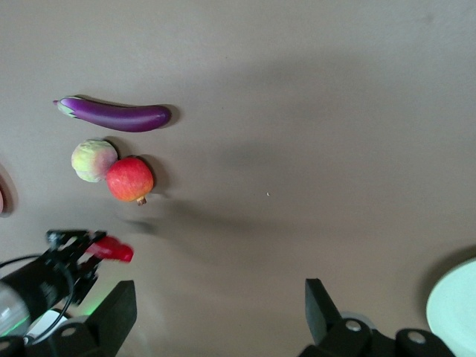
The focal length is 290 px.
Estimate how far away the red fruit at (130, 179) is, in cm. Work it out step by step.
Real span ≈ 7.9 cm
Edges: (106, 174), (153, 185)
Apparent span = √((153 - 106)² + (185 - 174)²) = 48 px
Distance = focal length · real span / apparent span = 290 · 7.9 / 48 = 47.7 cm
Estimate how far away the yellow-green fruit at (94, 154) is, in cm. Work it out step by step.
Real span ≈ 7.9 cm
Edges: (80, 178), (104, 141)
Apparent span = √((104 - 80)² + (178 - 141)²) = 44 px
Distance = focal length · real span / apparent span = 290 · 7.9 / 44 = 52.1 cm
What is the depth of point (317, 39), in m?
0.350
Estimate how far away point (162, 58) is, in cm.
43.5
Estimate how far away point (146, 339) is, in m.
0.796
